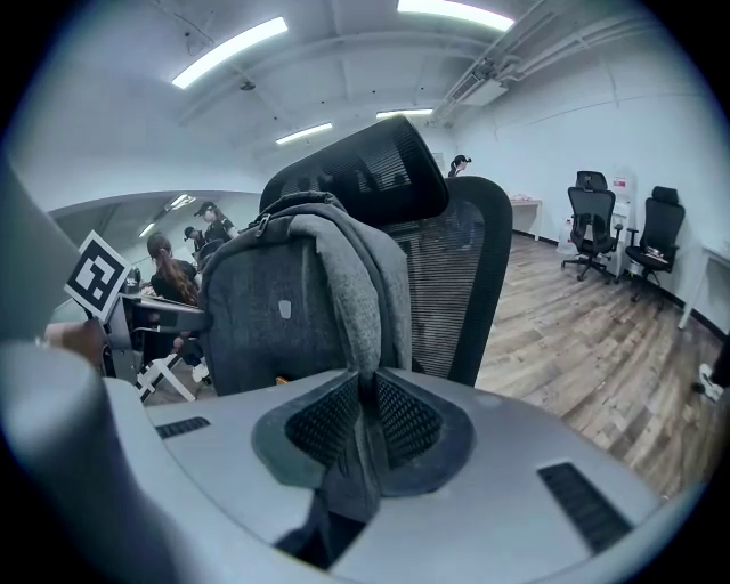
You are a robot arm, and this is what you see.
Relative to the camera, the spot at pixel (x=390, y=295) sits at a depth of 5.0 in.
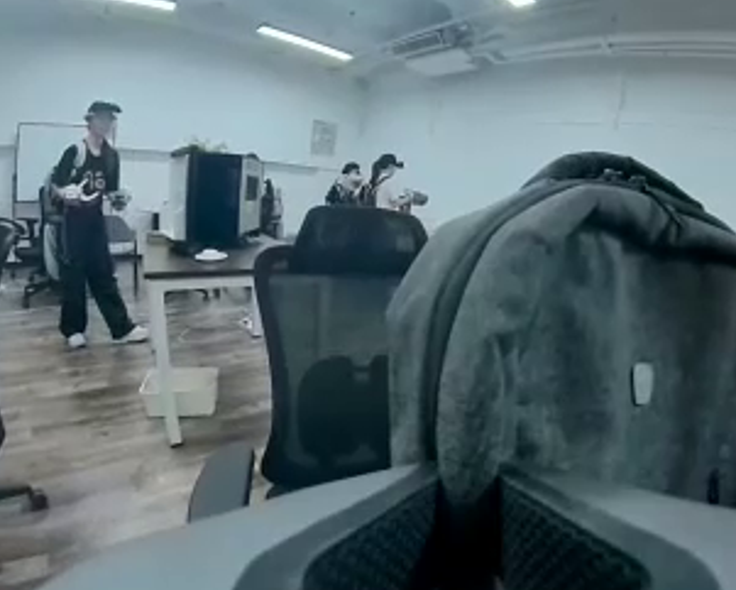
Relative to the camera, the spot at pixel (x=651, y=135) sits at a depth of 102.6 in.
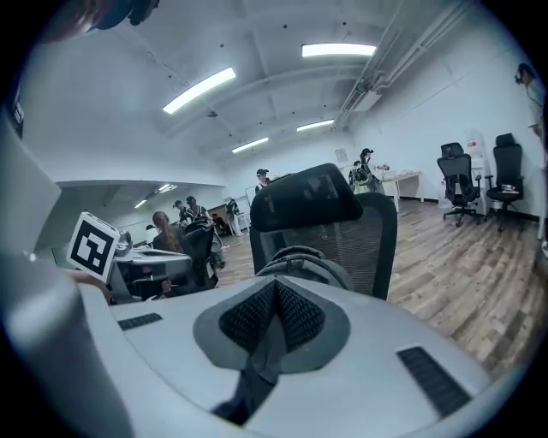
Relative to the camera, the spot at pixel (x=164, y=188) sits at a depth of 187.1 in.
